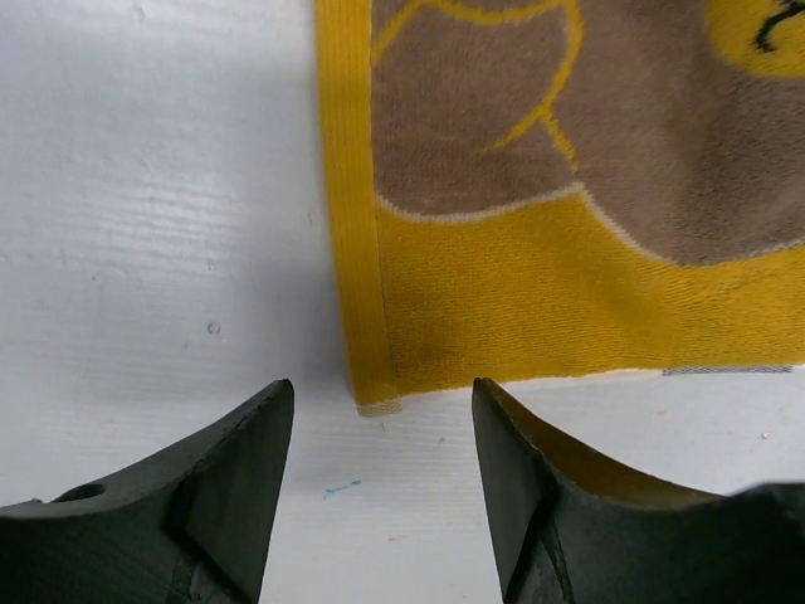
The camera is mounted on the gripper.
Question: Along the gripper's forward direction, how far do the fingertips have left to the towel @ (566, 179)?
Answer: 0.042 m.

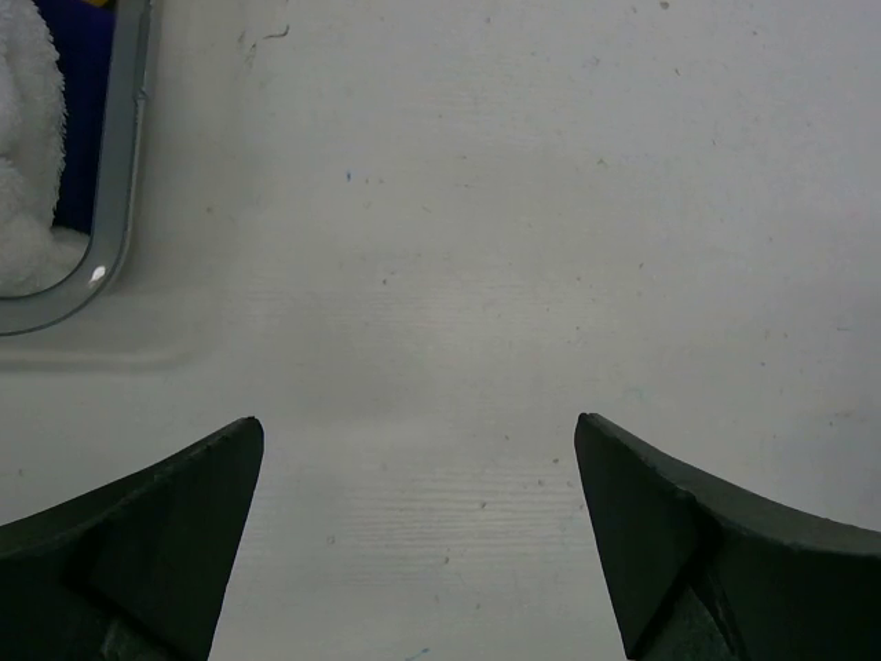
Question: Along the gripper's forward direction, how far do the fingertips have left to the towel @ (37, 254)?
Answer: 0.077 m.

